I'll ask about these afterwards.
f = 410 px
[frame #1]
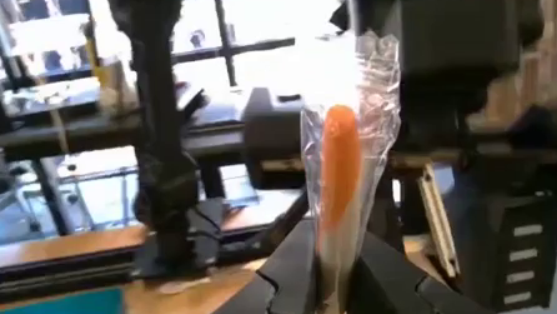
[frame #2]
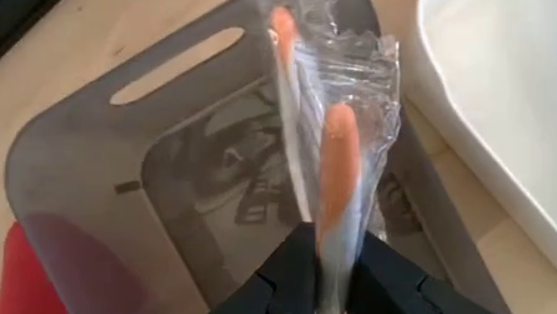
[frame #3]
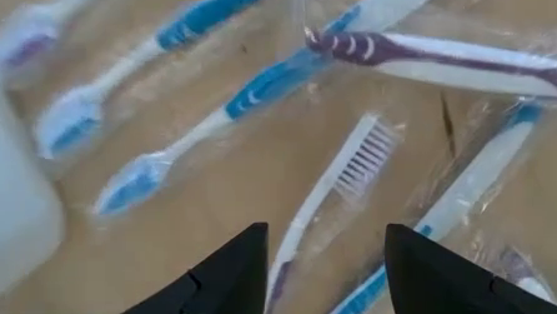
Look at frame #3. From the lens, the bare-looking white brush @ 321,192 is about 15 centimeters away.
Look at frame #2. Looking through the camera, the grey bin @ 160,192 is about 21 centimeters away.
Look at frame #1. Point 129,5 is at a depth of 43 centimeters.
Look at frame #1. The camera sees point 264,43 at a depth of 315 centimeters.
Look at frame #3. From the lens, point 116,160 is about 17 centimeters away.
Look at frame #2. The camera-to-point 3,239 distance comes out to 23 centimeters.
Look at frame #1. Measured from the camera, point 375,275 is 7 centimeters away.
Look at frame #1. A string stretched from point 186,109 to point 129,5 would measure 69 centimeters.
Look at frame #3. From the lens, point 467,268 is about 8 centimeters away.
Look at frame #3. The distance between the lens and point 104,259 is 18 centimeters.
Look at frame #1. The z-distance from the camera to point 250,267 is 58 centimeters.
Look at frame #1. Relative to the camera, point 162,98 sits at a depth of 49 centimeters.
